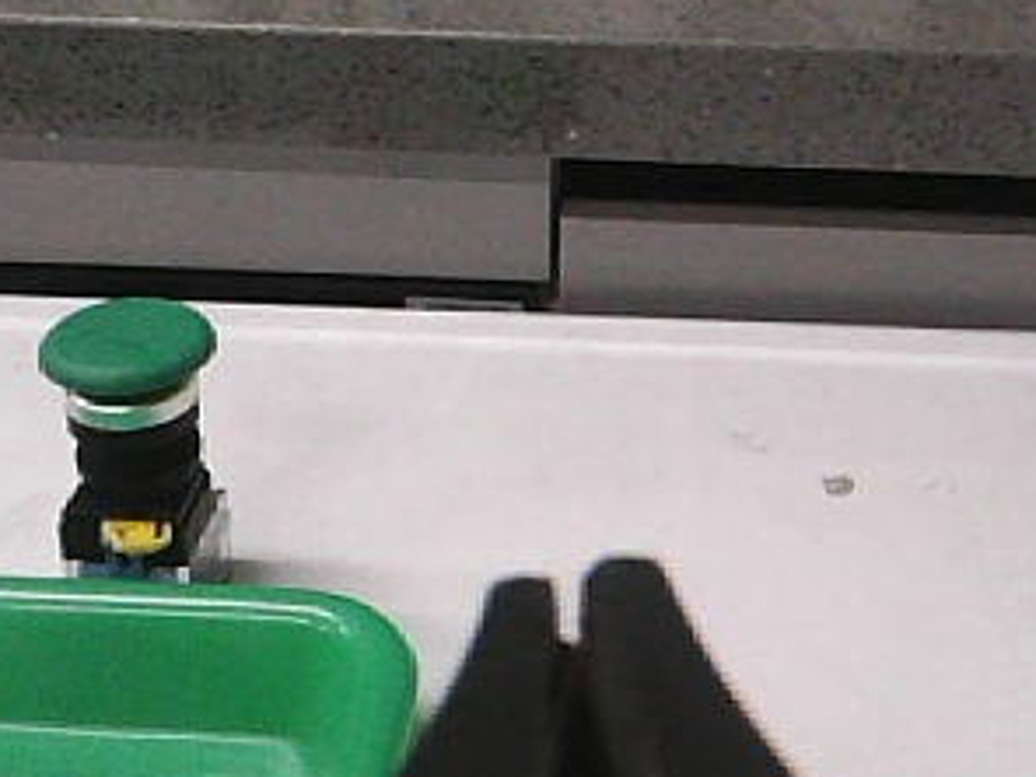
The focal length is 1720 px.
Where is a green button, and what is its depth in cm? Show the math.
Location: (124, 348)
Edges: (40, 350), (215, 350)
Apparent size = 215 - 40 = 175 px
True size ≈ 3.8 cm
Depth = focal length × true size / apparent size = 1720 × 3.8 / 175 = 37.3 cm
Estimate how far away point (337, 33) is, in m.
0.52
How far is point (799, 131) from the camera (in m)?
0.52
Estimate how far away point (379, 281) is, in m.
0.57
